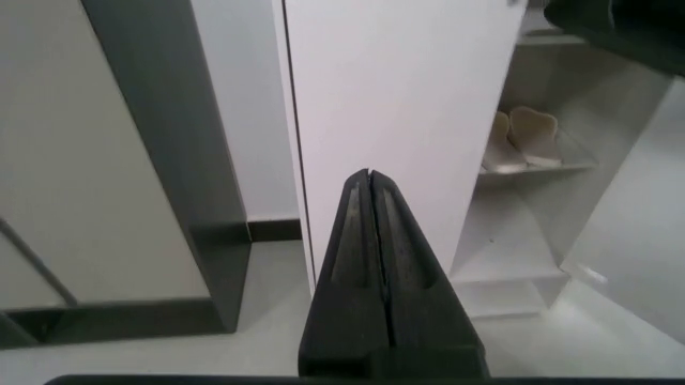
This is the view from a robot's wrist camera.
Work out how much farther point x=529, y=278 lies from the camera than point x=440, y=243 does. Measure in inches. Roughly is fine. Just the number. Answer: 3
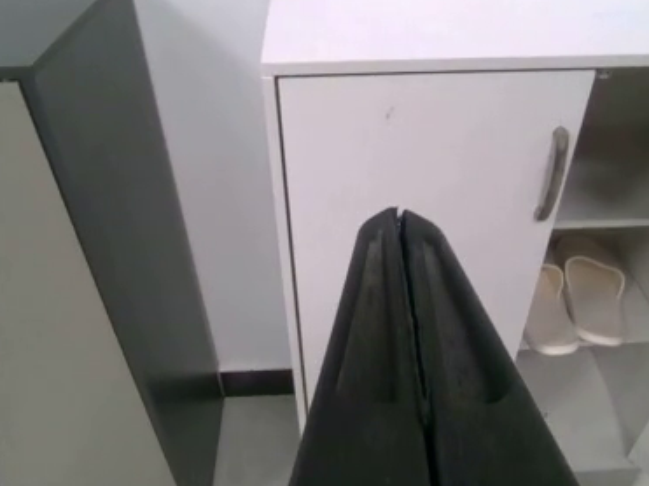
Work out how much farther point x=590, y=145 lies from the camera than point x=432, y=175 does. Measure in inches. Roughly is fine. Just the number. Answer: 9
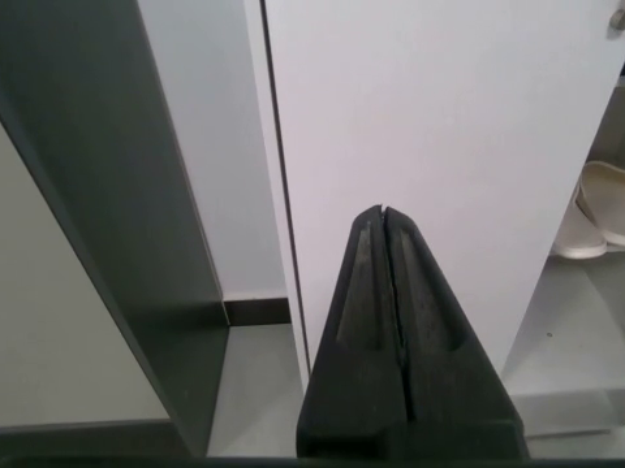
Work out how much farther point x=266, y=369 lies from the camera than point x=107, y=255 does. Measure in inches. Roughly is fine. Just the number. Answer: 14
